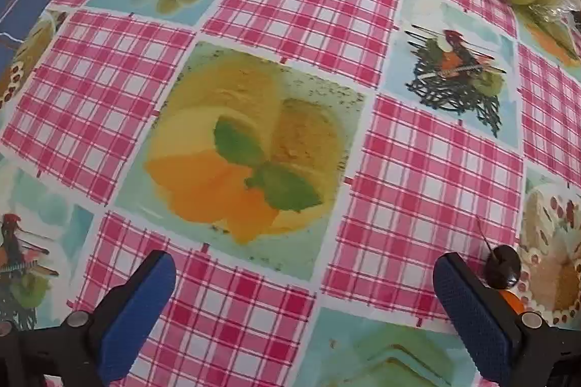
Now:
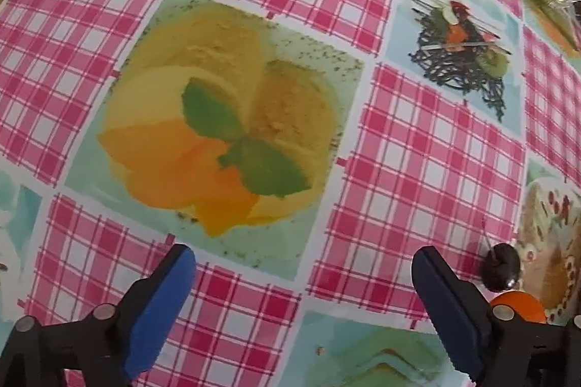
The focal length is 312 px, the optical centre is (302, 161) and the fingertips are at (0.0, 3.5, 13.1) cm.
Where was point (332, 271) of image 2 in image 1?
[343, 273]
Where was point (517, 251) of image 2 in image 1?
[519, 253]
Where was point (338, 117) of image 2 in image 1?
[344, 143]
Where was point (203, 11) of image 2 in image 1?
[227, 59]
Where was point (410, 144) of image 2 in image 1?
[409, 163]
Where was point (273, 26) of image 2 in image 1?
[286, 69]
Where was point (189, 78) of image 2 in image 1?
[218, 116]
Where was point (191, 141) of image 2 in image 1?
[222, 167]
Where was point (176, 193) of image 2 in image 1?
[210, 209]
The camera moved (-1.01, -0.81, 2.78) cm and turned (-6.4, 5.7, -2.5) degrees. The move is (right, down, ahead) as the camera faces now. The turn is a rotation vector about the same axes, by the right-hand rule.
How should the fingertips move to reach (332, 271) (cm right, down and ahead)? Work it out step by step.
Same point in image 1: (343, 273)
Lens distortion: small
Corrected for the turn = (343, 273) rotated by (6.4, -5.7, 2.5) degrees = (307, 235)
Parallax in y = 235 − 271 = -36 px
Pixels from centre = 235 − 161 = 74 px
Depth = (focal length × move down − pixels from centre × move ahead) ÷ parallax = (312 × (-0.81) − 74 × 2.78) ÷ (-36) = (-252.72 − 205.72) ÷ (-36) = -458.44 ÷ (-36) = 12.7 cm
Right of the camera ≈ 1.3 cm
Down from the camera ≈ 4.7 cm
Offset = (right, down, depth) − fingertips = (1.3, 4.7, 12.7) − (0.0, 3.5, 13.1) = (1.3, 1.2, -0.4) cm
Between the fingers? maybe
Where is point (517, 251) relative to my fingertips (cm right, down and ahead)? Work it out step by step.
Same point in image 1: (519, 253)
Lens distortion: large, but it mostly cancels out here
Corrected for the turn = (519, 253) rotated by (6.4, -5.7, 2.5) degrees = (468, 220)
Parallax in x = 468 − 517 = -49 px
Pixels from centre = 468 − 302 = 166 px
Depth = (focal length × move right − pixels from centre × move ahead) ÷ parallax = (312 × (-1.01) − 166 × 2.78) ÷ (-49) = (-315.12 − 461.48) ÷ (-49) = -776.6 ÷ (-49) = 15.8 cm
Right of the camera ≈ 13.7 cm
Down from the camera ≈ 5.7 cm
Offset = (right, down, depth) − fingertips = (13.7, 5.7, 15.8) − (0.0, 3.5, 13.1) = (13.7, 2.2, 2.7) cm
Between the fingers? no
